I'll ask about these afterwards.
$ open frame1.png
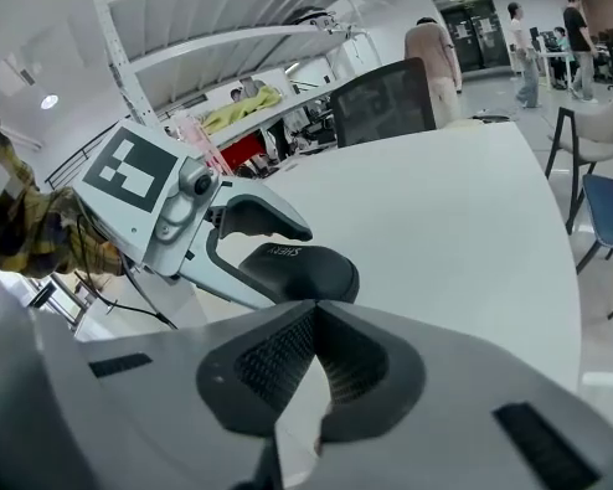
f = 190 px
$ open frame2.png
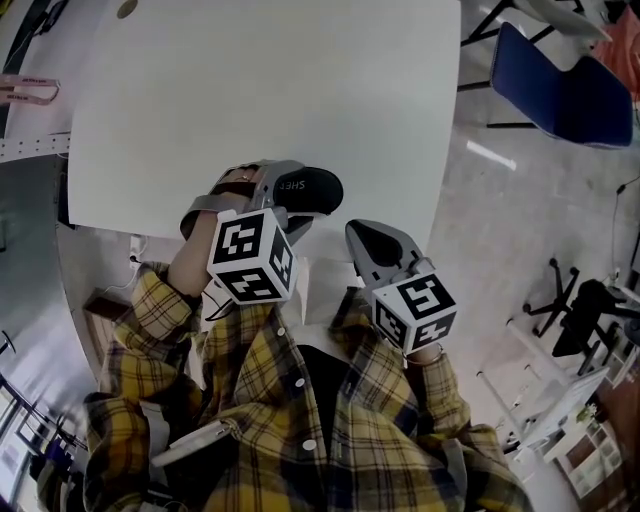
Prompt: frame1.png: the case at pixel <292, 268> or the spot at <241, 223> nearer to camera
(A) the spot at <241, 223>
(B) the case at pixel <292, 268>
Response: (B) the case at pixel <292, 268>

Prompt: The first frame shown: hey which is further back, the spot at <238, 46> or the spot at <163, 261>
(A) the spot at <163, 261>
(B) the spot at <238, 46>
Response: (B) the spot at <238, 46>

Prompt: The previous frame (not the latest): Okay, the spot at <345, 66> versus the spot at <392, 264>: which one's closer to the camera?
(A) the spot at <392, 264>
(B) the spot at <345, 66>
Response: (A) the spot at <392, 264>

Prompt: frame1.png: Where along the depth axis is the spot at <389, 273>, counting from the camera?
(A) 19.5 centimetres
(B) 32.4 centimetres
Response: (A) 19.5 centimetres

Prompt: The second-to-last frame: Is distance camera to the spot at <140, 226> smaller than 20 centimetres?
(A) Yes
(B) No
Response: (A) Yes

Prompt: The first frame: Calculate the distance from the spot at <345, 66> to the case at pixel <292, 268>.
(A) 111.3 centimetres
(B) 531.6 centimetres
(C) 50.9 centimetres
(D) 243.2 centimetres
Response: (D) 243.2 centimetres

